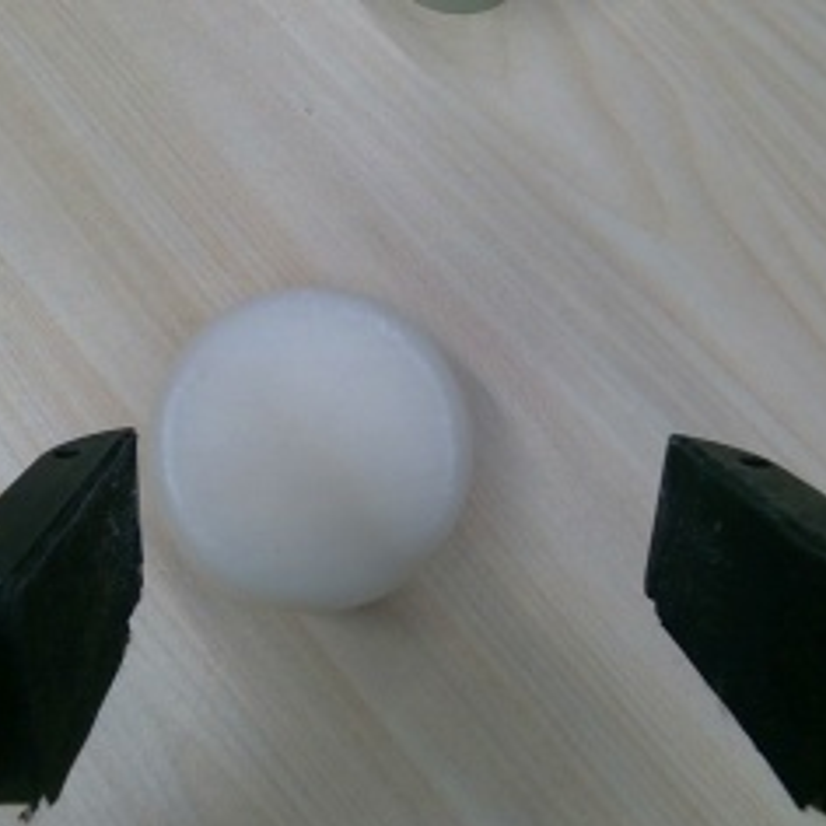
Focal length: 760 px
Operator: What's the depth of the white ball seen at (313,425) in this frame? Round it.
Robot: roughly 15 centimeters
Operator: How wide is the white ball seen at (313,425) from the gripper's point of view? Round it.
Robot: roughly 6 centimeters
